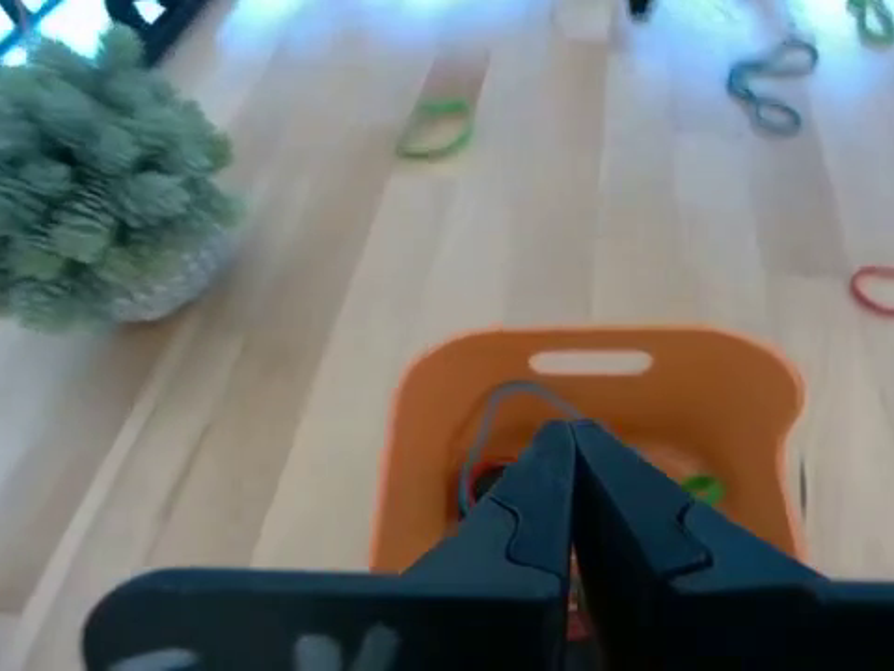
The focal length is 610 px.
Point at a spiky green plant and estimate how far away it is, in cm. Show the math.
Location: (60, 161)
Edges: (59, 43), (68, 325)
Size in the image = √((68 - 59)² + (325 - 43)²) = 282 px
True size ≈ 12.4 cm
Depth = focal length × true size / size in the image = 610 × 12.4 / 282 = 26.8 cm
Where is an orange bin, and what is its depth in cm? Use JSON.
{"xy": [697, 392], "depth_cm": 24.2}
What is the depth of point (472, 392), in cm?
24.3
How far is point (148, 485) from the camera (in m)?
0.29
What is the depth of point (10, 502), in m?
0.29
